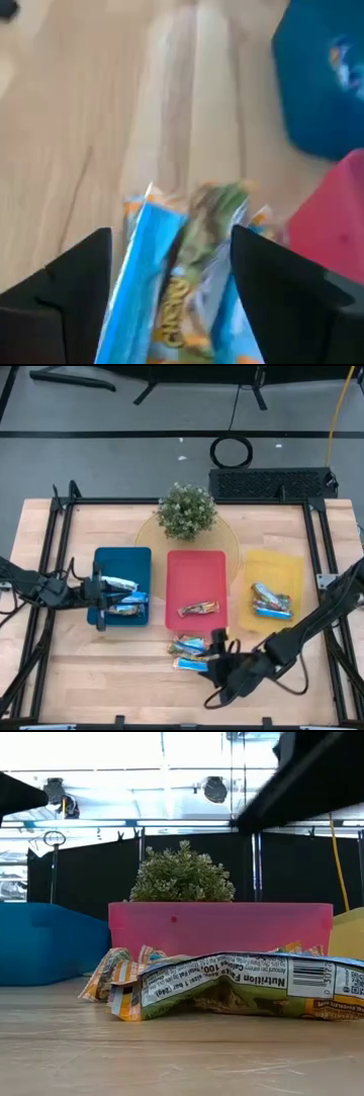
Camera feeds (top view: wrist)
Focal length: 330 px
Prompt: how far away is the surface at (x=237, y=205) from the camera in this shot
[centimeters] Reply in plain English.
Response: Relative to the camera, the surface at (x=237, y=205) sits at a depth of 20.6 cm.

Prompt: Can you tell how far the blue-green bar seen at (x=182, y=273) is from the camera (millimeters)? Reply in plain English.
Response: The depth of the blue-green bar seen at (x=182, y=273) is 176 mm.

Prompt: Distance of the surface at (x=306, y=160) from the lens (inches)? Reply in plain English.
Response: Measured from the camera, the surface at (x=306, y=160) is 11.5 in away.

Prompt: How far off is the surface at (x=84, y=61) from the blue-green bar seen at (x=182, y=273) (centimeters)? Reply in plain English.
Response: A string stretched from the blue-green bar seen at (x=182, y=273) to the surface at (x=84, y=61) would measure 18.9 cm.

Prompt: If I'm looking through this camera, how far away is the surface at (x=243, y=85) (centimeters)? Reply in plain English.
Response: From the lens, the surface at (x=243, y=85) is about 31.8 cm away.

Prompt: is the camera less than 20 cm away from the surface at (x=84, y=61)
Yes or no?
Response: No.

